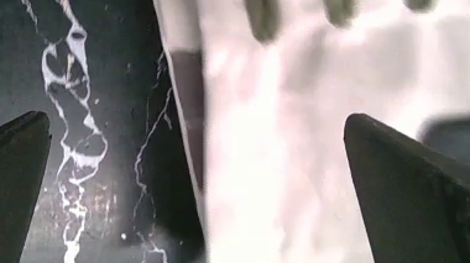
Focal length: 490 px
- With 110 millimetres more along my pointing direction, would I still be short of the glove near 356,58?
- nope
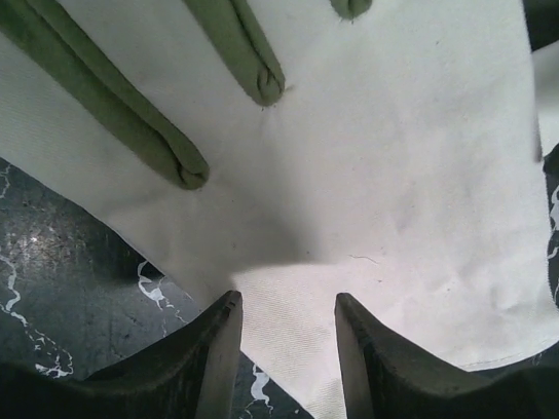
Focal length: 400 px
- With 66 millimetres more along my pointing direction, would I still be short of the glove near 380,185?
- nope
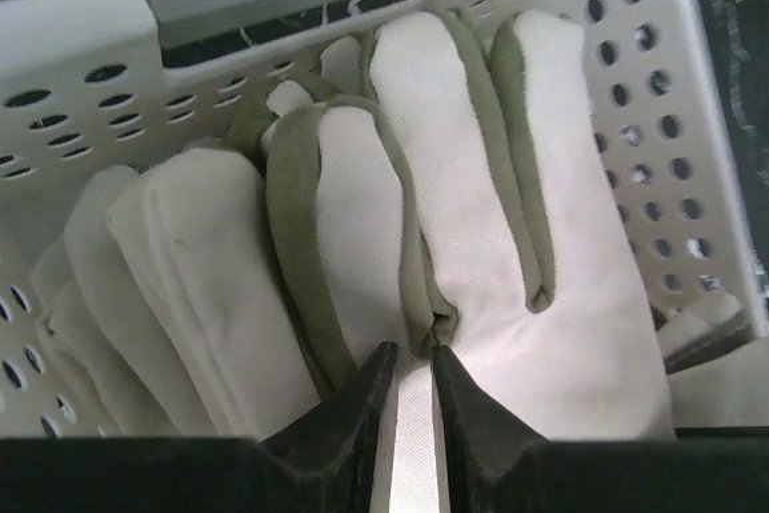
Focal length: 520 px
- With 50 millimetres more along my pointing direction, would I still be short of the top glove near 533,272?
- nope
